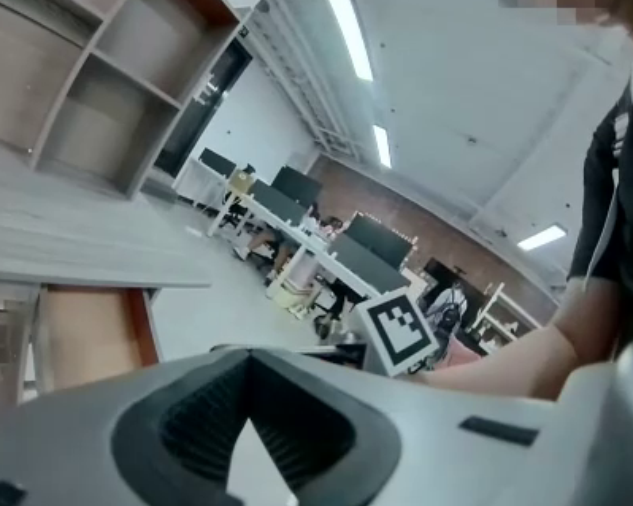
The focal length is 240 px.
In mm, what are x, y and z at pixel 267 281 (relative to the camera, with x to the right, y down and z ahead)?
(-397, 241, 1955)

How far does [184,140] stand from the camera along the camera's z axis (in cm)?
217.2

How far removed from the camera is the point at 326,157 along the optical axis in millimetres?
3696

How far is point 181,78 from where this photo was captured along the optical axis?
335 millimetres

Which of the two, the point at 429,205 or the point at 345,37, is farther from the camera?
the point at 429,205

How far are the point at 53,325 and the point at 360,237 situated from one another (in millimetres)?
1474

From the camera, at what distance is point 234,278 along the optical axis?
1652 mm

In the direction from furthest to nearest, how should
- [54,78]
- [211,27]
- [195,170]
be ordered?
1. [195,170]
2. [211,27]
3. [54,78]

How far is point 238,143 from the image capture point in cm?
266.5

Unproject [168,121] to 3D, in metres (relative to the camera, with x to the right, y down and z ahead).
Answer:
(-0.250, -0.239, 0.332)

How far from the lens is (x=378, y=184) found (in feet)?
11.422

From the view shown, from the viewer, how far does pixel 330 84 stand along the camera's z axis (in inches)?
85.30

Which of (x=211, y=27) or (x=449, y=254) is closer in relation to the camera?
(x=211, y=27)

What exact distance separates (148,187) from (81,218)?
7.236 feet

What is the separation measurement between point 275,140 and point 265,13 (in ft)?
5.471

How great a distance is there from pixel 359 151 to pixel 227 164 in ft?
6.592

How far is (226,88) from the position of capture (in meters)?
2.132

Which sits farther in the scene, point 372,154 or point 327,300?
point 372,154

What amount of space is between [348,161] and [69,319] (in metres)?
3.820

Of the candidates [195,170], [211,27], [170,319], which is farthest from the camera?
[195,170]

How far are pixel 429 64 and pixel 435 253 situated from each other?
239.8 cm

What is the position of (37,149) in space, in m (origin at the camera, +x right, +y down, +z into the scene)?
(-0.374, -0.144, 0.166)

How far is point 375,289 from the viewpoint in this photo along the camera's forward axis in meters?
1.365
